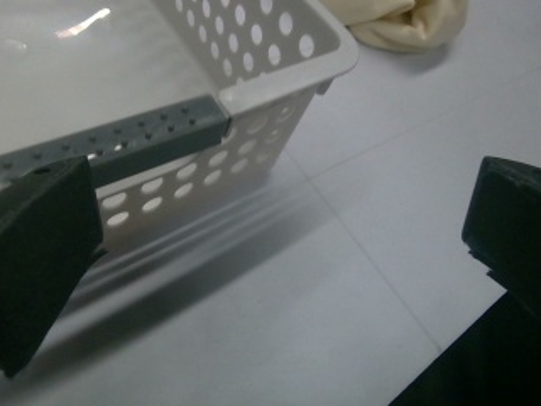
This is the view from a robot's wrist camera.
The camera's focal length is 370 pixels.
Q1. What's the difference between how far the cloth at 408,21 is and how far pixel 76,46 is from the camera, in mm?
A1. approx. 60 mm

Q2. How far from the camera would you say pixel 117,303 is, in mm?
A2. approx. 149 mm

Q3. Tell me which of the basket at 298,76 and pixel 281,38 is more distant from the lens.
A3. pixel 281,38

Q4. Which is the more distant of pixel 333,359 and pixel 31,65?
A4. pixel 31,65

